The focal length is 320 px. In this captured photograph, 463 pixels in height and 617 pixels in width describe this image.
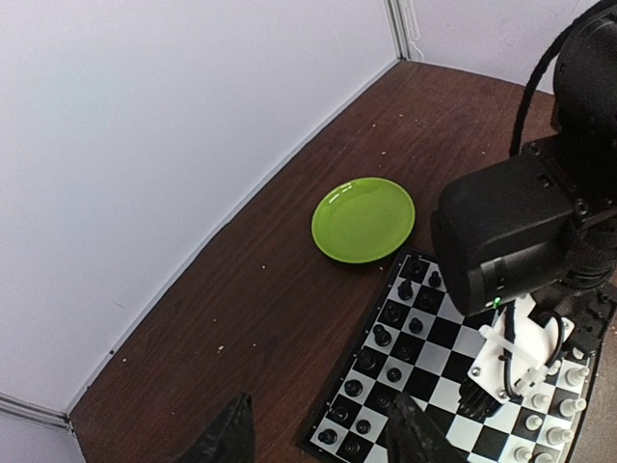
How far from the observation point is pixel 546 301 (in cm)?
18.2

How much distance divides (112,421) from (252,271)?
14.31 inches

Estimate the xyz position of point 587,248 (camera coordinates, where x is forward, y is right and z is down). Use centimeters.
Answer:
(12.1, 13.3, 0.3)

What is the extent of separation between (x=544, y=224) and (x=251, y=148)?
1.780 feet

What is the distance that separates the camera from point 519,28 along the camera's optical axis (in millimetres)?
489

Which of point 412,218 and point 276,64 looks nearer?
point 412,218

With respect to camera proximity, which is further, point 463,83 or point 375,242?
point 463,83

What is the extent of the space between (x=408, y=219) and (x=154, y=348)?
0.447 meters

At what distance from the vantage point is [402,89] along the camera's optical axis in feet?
2.094

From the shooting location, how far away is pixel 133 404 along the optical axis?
1.391 feet

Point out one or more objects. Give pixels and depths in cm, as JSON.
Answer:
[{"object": "green plate", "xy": [363, 219], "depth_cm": 47.2}]

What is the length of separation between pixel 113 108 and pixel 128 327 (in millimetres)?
390

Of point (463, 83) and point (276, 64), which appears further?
point (463, 83)

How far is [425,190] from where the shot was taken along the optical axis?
0.471 meters

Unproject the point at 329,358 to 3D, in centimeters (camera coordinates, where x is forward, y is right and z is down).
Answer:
(37.9, 1.5, 14.2)

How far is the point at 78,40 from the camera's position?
29.4 centimetres

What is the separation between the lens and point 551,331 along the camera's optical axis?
17.7 cm

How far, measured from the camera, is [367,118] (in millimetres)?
616
